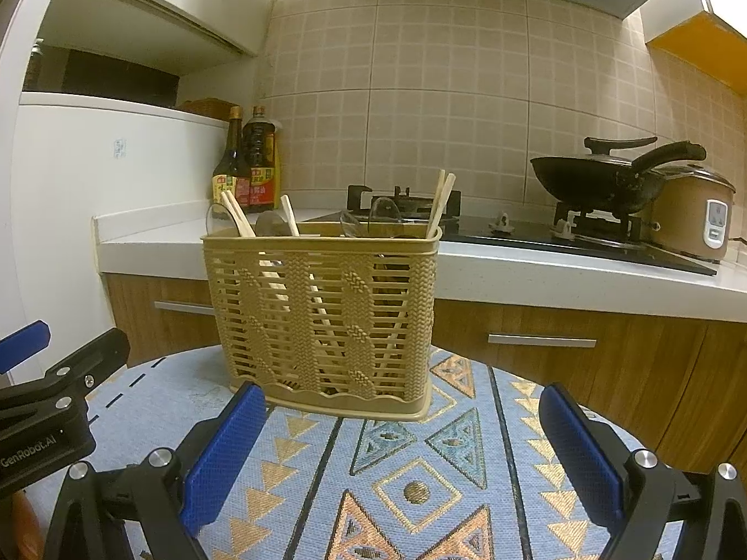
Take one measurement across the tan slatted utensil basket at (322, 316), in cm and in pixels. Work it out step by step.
True size ~ 16.3 cm
Opposite edges: (316, 411), (322, 222)
Apparent size = sqrt((322 - 316)**2 + (411 - 222)**2) = 189 px
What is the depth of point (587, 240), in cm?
55.4
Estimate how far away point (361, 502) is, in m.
0.18
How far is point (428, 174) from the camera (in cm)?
88.5
